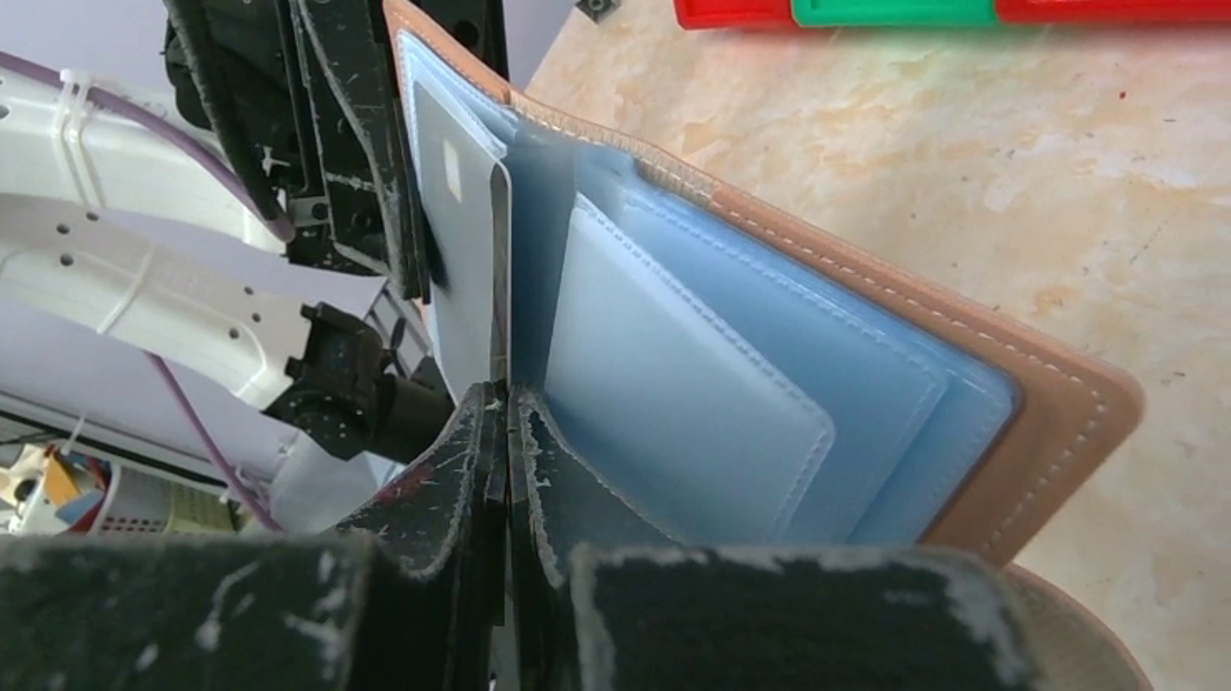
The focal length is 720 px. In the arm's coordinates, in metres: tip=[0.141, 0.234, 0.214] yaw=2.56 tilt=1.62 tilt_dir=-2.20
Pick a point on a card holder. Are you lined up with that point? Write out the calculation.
Card holder: at (655, 382)
Spot straight below the gripper: (970, 625)
Offset right in the image ~ 0.038 m, after correcting for the viewing angle (in raw pixels, the point is left of the landing spot)
Offset up in the image ~ -0.019 m, after correcting for the viewing angle (in raw pixels, the point is above the landing spot)
Image right, in the arm's axes = (cos(yaw), sin(yaw)) = (cos(2.56), sin(2.56)) = (-0.836, 0.549)
Image up, in the arm's axes = (-sin(yaw), cos(yaw)) = (-0.549, -0.836)
Move = offset right * image right + offset up * image up = 0.038 * (-0.836, 0.549) + (-0.019) * (-0.549, -0.836) = (-0.021, 0.037) m
Goal = tip + move = (0.141, 0.234) + (-0.021, 0.037) = (0.120, 0.271) m
Distance to move = sqrt((-0.021)**2 + 0.037**2) = 0.043 m
Lined up (within 0.02 m)? 0.043 >= 0.02, so no
